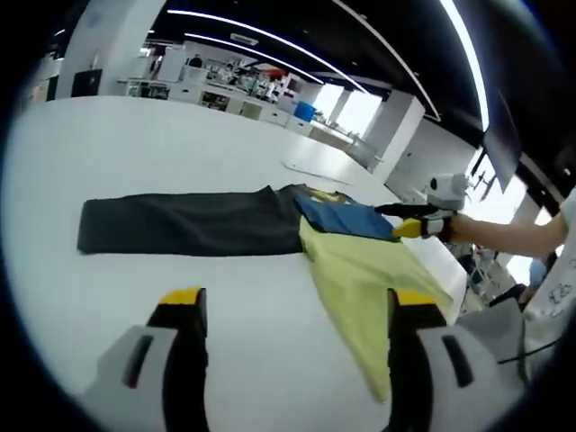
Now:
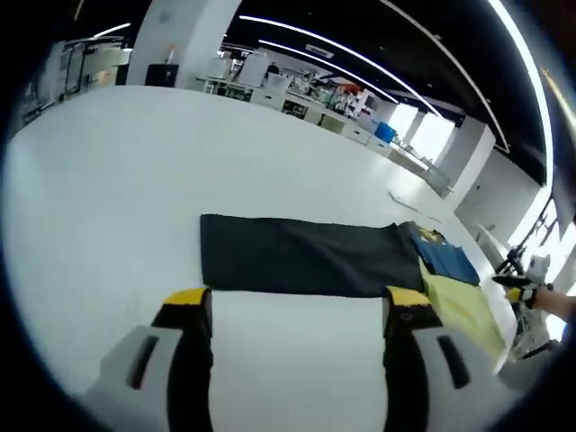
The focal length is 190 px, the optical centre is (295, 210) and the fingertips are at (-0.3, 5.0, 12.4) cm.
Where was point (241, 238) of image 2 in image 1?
[109, 214]
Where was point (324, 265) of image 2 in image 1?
[173, 228]
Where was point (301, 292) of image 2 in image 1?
[148, 252]
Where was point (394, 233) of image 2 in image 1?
[268, 195]
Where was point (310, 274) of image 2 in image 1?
[158, 236]
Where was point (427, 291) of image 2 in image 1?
[305, 247]
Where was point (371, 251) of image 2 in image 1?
[227, 212]
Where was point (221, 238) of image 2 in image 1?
[95, 216]
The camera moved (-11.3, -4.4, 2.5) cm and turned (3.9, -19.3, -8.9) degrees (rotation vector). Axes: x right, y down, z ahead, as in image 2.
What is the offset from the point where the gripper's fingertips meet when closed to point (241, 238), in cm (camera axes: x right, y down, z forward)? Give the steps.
Match in image 1: (109, 214)
Lens distortion: too large to triangulate
Depth by eye: about 19.8 cm
Right of the camera: about -5.8 cm
Down from the camera: about 3.0 cm
From the fingertips = (right, down, depth) - fingertips = (-5.8, 3.0, 19.8) - (-0.3, 5.0, 12.4) = (-5.5, -2.0, 7.4) cm
Between the fingers? no
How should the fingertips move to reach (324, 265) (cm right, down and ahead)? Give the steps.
Match in image 1: (173, 228)
Lens distortion: too large to triangulate
Depth by eye: about 20.8 cm
Right of the camera: about 3.3 cm
Down from the camera: about 6.3 cm
From the fingertips = (right, down, depth) - fingertips = (3.3, 6.3, 20.8) - (-0.3, 5.0, 12.4) = (3.6, 1.3, 8.4) cm
Between the fingers? no
